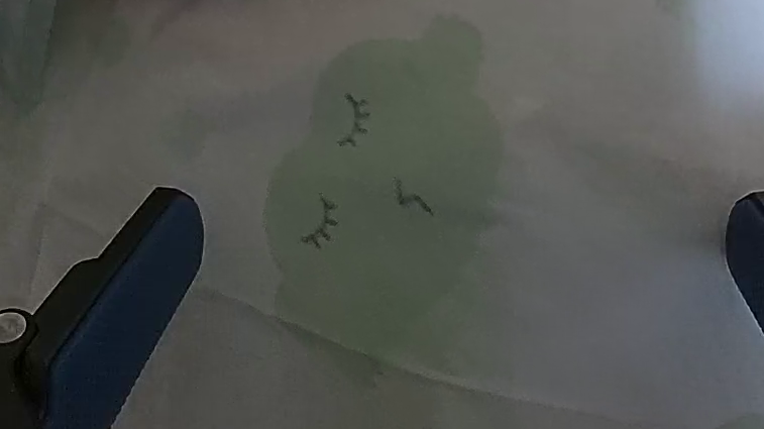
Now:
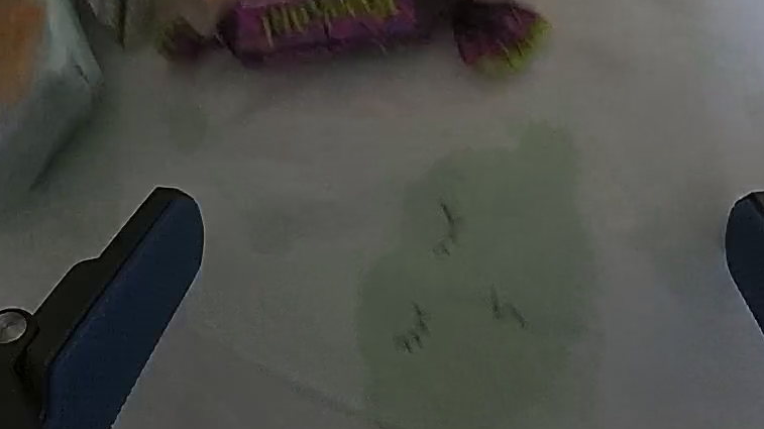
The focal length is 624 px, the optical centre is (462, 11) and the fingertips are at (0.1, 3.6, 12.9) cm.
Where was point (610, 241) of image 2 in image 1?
[516, 127]
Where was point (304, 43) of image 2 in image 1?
out of view
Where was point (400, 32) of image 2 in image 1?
out of view
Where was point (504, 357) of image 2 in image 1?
[412, 250]
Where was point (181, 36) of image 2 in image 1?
out of view
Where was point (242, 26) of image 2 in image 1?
out of view
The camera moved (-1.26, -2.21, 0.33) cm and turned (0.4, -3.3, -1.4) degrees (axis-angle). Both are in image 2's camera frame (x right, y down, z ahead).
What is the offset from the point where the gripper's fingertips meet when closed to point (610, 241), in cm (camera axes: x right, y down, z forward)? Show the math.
Match in image 1: (516, 127)
Lens distortion: too large to triangulate
Depth by eye ≈ 11.7 cm
Right of the camera ≈ 3.0 cm
Down from the camera ≈ 4.6 cm
From the fingertips = (right, down, depth) - fingertips = (3.0, 4.6, 11.7) - (0.1, 3.6, 12.9) = (2.9, 1.0, -1.2) cm
Between the fingers? maybe
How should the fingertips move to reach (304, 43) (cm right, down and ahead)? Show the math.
Match in image 1: out of view, so can't triangulate
Depth by eye ≈ 13.0 cm
Right of the camera = (x - centre x) × depth / focal length = (304 - 462) × 13.0 / 624 = -3.3 cm
Down from the camera = (y - centre y) × depth / focal length = (43 - 11) × 13.0 / 624 = 0.7 cm
From the fingertips = (right, down, depth) - fingertips = (-3.3, 0.7, 13.0) - (0.1, 3.6, 12.9) = (-3.4, -2.9, 0.1) cm
Between the fingers? no
